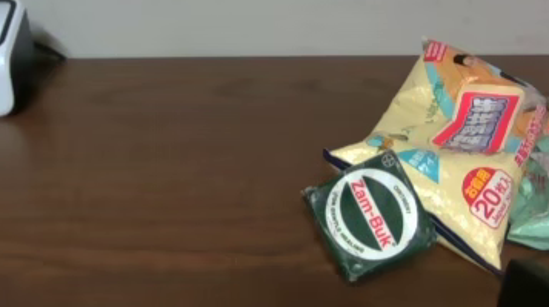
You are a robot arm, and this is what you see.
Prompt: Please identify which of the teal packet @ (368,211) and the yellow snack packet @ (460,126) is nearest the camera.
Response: the teal packet

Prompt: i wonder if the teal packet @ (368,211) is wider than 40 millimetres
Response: yes

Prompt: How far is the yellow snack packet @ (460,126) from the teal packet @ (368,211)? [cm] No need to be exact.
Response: 14 centimetres

